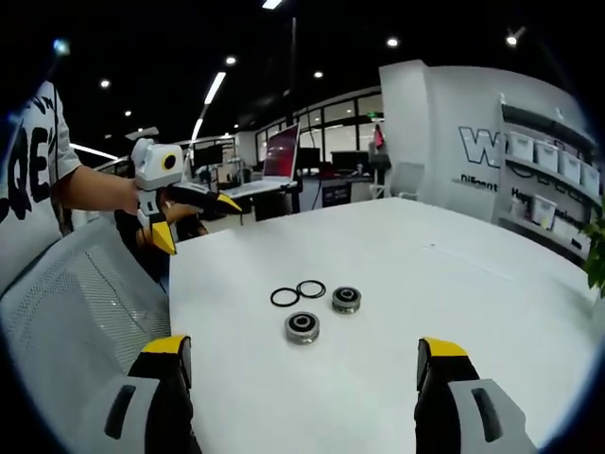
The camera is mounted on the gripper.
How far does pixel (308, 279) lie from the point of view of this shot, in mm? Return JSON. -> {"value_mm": 349}
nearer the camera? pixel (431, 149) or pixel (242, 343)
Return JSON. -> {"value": "pixel (242, 343)"}
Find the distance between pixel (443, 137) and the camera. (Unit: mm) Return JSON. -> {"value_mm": 1751}
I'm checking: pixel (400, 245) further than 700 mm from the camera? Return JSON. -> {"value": false}
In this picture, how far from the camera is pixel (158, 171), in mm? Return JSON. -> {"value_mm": 226}
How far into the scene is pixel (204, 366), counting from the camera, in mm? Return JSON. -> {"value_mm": 175}
